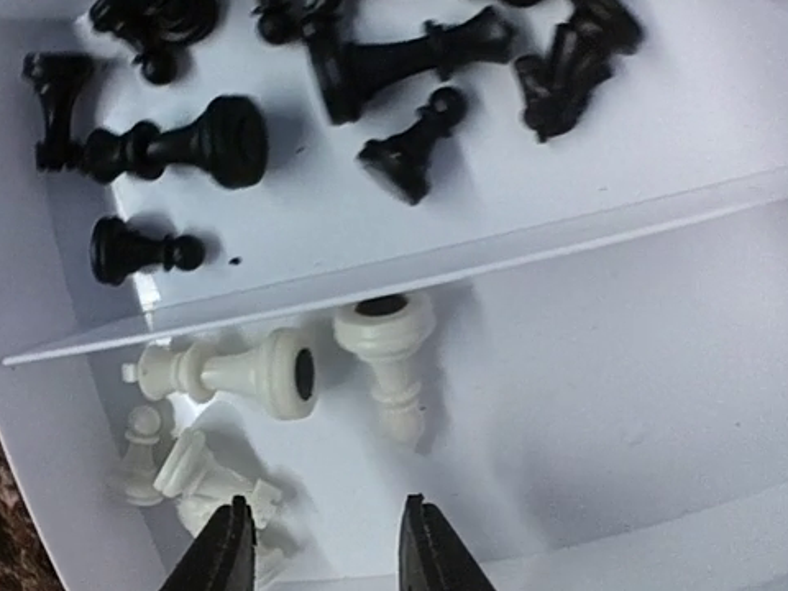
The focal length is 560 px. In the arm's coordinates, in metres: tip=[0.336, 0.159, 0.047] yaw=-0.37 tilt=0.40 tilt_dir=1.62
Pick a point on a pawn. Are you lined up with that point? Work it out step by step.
Pawn: at (122, 251)
Going straight down, the gripper lands at: (349, 458)
Offset right in the picture ≈ -0.049 m
Offset up in the picture ≈ 0.048 m
Picture right, in the arm's axes = (cos(yaw), sin(yaw)) = (cos(-0.37), sin(-0.37)) = (0.932, -0.362)
Picture up, in the arm's axes = (-sin(yaw), cos(yaw)) = (0.362, 0.932)
Move = offset right * picture right + offset up * picture up = -0.049 * (0.932, -0.362) + 0.048 * (0.362, 0.932) = (-0.028, 0.062) m
Goal = tip + move = (0.336, 0.159) + (-0.028, 0.062) = (0.308, 0.221) m
Distance to move = sqrt((-0.028)^2 + 0.062^2) = 0.068 m
Lined up (within 0.02 m)? 0.068 >= 0.02, so no
